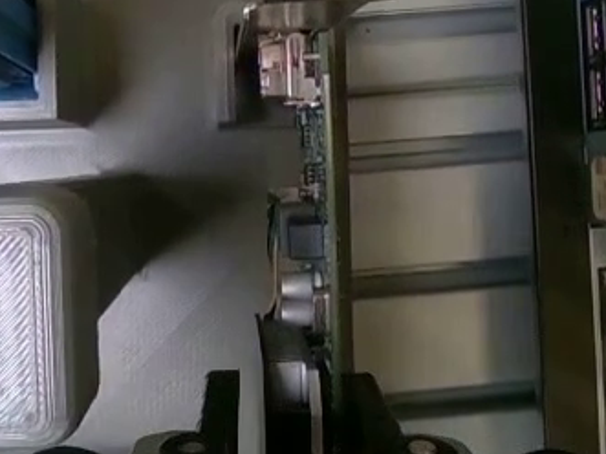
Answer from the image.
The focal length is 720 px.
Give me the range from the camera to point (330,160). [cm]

14.2

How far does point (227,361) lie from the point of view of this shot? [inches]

8.7

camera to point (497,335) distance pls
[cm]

23.4

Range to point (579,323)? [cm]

21.9

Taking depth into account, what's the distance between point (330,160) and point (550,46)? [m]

0.102

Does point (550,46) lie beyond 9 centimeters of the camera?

Yes

